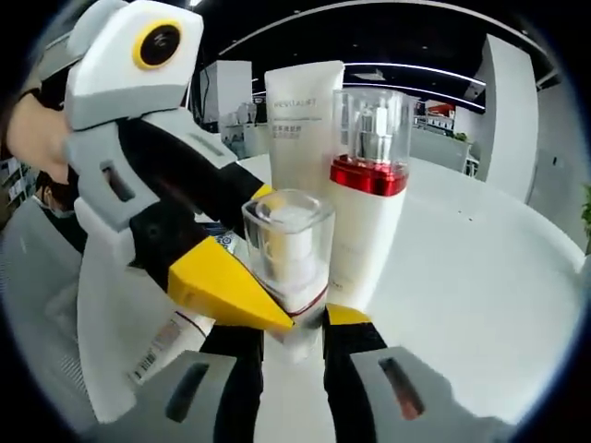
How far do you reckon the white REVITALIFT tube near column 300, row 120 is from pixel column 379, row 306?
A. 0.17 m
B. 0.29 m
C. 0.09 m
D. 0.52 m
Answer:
A
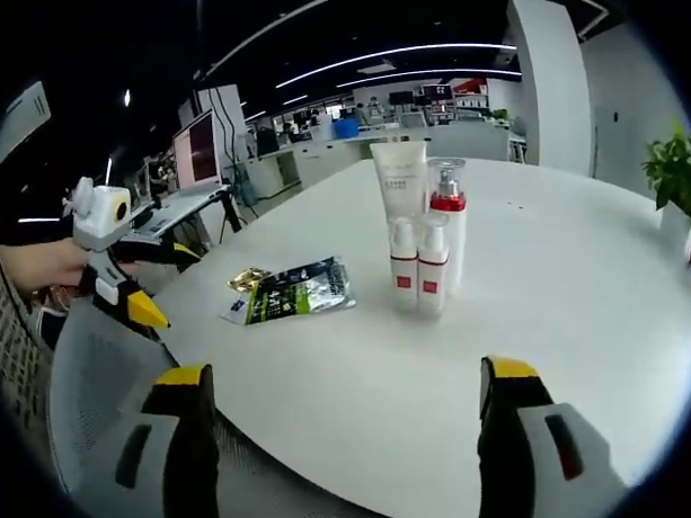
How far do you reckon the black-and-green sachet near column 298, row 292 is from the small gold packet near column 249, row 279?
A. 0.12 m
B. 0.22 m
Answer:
A
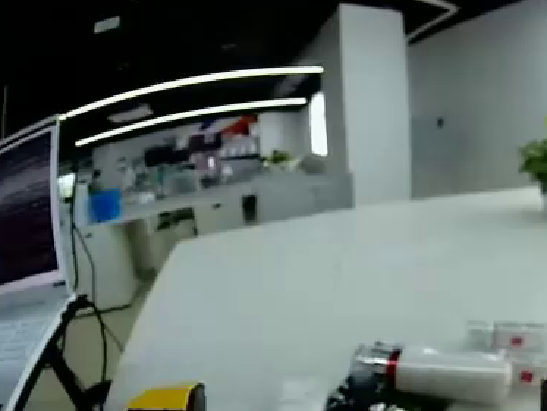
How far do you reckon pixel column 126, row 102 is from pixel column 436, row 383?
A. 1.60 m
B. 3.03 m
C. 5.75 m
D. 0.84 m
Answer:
C
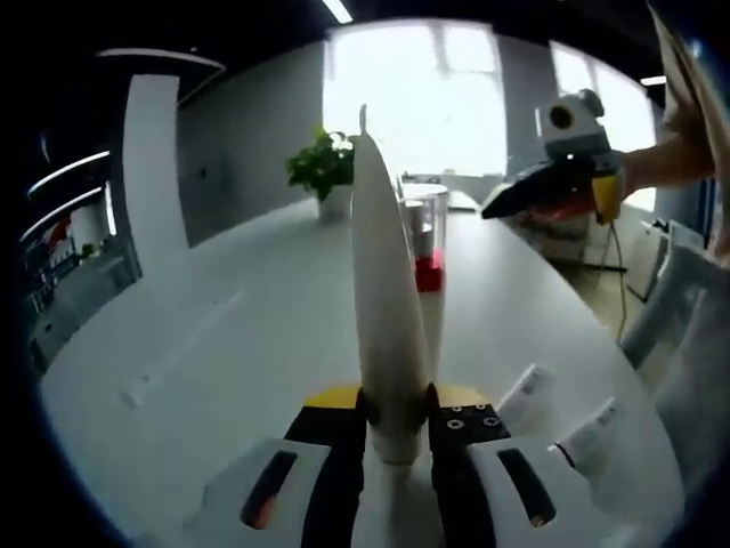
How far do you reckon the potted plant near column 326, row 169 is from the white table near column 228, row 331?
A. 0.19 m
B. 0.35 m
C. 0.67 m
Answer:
C
